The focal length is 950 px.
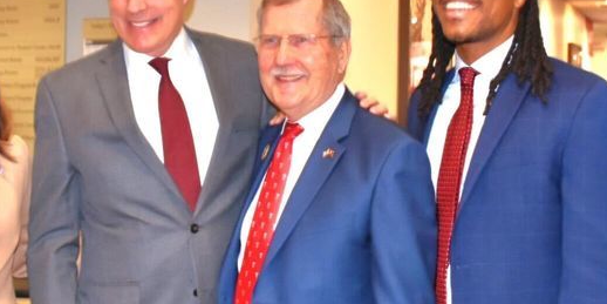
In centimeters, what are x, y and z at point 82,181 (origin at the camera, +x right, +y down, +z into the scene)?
(-49, 6, 208)

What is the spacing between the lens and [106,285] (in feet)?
6.78

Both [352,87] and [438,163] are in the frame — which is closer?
[438,163]

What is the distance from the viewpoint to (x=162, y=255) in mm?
2044

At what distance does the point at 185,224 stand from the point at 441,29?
76 cm

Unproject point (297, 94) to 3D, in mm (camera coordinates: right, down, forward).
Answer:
(-13, -116, 1932)

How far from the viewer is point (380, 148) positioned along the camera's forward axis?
184cm

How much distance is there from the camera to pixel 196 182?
6.87ft

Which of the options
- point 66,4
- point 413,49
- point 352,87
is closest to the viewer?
point 66,4

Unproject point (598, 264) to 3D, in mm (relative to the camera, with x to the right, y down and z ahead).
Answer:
(556, 213, 1830)

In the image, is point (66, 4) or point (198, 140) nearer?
point (198, 140)

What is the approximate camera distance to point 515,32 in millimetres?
2050

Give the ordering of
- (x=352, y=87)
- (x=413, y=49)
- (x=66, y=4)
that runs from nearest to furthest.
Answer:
(x=66, y=4) → (x=352, y=87) → (x=413, y=49)

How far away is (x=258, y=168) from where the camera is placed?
84.2 inches

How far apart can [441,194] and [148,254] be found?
0.64m

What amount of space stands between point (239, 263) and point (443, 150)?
0.49 metres

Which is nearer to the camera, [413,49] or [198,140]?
[198,140]

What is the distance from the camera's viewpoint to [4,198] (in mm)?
2250

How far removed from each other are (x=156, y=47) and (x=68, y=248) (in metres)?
0.49

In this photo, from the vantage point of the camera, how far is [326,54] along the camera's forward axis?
6.34 ft

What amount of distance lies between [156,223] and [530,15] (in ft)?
3.00

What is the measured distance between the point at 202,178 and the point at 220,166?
0.17 feet

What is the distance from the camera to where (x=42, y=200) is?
207 centimetres
